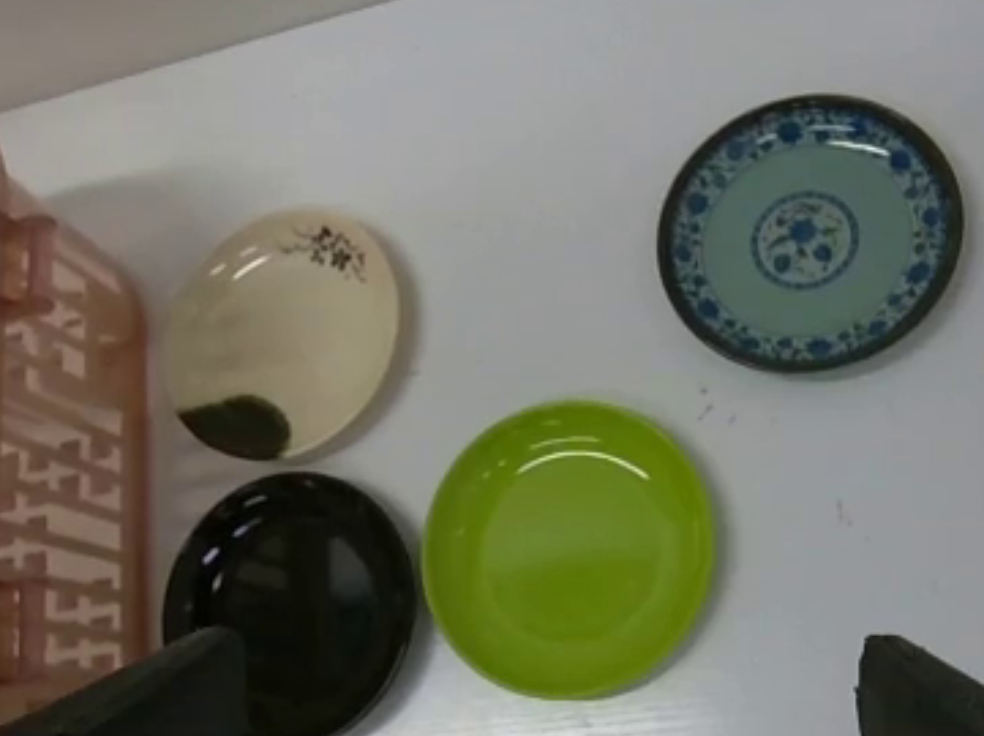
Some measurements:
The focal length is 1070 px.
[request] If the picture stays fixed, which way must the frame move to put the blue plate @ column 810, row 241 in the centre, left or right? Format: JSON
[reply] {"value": "right"}
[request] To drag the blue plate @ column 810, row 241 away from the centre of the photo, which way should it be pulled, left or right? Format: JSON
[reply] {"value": "right"}
